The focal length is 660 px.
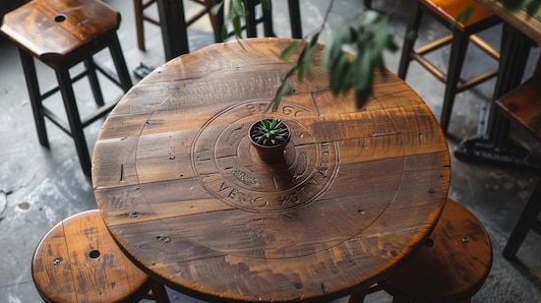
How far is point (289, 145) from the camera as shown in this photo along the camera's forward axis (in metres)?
2.25

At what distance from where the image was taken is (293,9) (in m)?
3.48

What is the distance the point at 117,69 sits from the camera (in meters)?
3.44

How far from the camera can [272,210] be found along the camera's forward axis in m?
2.05

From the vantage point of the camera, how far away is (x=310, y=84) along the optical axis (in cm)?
244

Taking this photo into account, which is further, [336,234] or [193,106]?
[193,106]

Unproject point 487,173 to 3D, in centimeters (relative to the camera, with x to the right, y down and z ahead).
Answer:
(114, 11, 345)

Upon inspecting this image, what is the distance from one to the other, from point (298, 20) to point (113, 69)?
49.6 inches

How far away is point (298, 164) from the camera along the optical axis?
7.19ft

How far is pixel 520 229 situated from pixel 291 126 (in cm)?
129

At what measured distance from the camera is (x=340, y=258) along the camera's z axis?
1.91 m

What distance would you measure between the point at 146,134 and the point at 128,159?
0.40ft

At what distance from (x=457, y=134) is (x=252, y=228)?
79.3 inches

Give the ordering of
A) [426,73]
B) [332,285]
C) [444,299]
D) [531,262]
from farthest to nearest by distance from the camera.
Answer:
[426,73] → [531,262] → [444,299] → [332,285]

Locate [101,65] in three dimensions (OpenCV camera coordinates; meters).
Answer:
(-0.93, -0.47, 3.61)

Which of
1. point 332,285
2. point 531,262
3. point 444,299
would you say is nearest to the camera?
point 332,285

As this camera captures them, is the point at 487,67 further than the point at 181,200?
Yes

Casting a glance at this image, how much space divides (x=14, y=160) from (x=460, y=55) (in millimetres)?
2397

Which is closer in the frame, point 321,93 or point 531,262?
point 321,93

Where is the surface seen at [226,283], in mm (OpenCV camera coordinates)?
(-125, 372, 1859)

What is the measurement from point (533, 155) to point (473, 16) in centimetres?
86

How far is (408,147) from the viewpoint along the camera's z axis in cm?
221

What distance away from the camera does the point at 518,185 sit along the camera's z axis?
11.1ft
